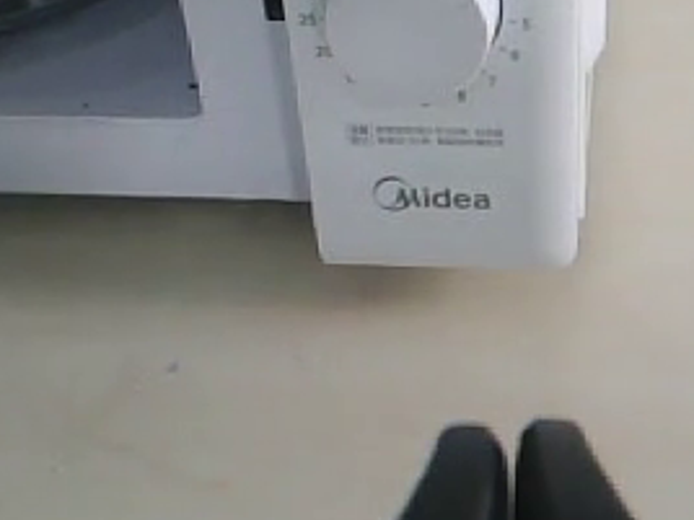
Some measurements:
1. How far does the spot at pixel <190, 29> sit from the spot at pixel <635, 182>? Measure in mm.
approx. 166 mm
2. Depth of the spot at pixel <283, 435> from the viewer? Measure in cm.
approx. 37.3 cm
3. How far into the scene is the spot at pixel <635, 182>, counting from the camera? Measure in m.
approx. 0.451 m
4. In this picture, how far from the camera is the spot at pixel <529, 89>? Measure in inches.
approx. 13.6 in
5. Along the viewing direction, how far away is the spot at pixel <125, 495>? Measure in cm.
approx. 36.3 cm
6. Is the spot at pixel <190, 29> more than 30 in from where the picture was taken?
no
